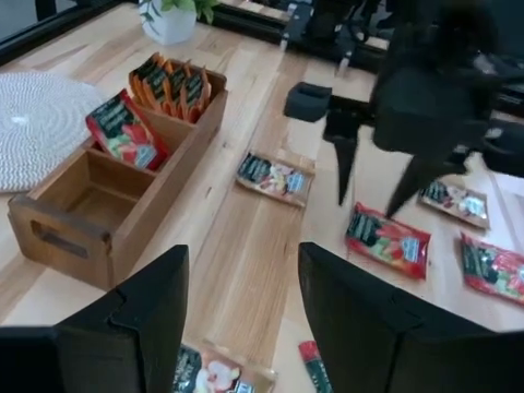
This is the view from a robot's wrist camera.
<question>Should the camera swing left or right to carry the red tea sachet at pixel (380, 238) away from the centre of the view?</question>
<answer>Left</answer>
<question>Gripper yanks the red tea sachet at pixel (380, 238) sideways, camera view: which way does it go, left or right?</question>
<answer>Left</answer>
